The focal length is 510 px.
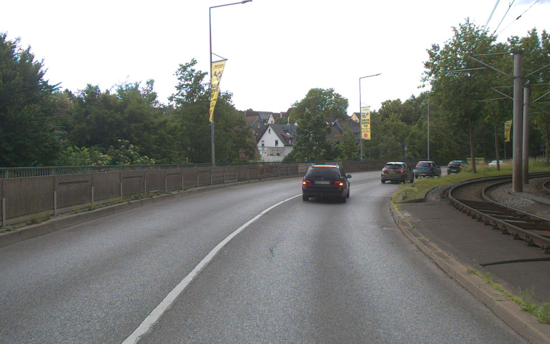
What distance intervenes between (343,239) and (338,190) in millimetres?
9065

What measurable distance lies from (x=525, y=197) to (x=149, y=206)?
15.0 metres

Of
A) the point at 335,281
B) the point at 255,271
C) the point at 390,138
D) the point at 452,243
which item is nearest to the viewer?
the point at 335,281

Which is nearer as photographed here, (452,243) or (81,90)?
(452,243)

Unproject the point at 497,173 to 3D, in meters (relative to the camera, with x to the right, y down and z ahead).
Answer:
(20.77, 0.16, 47.11)

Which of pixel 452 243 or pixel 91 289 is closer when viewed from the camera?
pixel 91 289

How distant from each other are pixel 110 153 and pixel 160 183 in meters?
11.6

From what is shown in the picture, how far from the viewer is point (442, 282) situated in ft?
22.1

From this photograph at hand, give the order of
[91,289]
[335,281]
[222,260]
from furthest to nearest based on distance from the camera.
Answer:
[222,260]
[335,281]
[91,289]

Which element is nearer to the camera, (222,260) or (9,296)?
(9,296)

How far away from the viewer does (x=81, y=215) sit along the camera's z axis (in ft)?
40.2

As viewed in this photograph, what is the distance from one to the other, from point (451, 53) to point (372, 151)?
32.0 metres

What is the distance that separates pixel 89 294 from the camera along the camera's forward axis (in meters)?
5.98

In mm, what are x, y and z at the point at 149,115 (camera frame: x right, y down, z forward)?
(-8099, -3501, 32852)

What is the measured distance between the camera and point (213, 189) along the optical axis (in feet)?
82.9

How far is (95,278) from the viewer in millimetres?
6790

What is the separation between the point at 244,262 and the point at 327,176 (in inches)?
472

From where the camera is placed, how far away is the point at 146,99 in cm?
3307

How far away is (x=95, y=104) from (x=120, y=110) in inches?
102

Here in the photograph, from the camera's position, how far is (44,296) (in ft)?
19.2

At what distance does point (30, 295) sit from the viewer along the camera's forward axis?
5.86 m

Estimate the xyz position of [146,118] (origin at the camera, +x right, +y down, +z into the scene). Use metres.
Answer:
(-8.21, -3.25, 32.56)

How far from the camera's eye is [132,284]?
648cm
